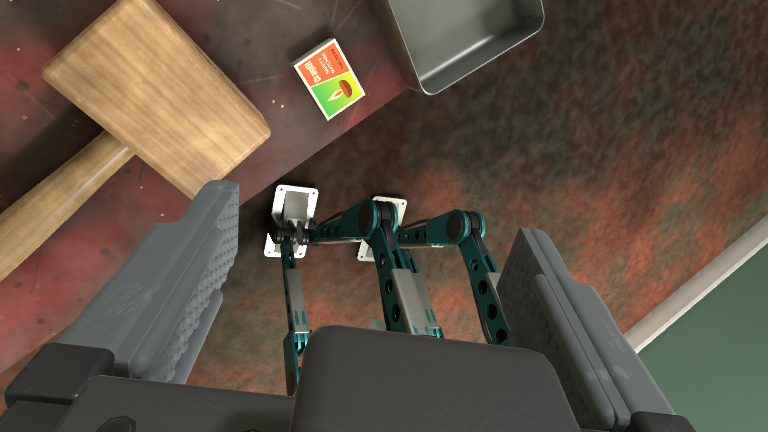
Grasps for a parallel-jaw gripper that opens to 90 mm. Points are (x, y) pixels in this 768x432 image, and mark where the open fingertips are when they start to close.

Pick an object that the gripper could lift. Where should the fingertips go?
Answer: [[296, 99], [357, 58]]

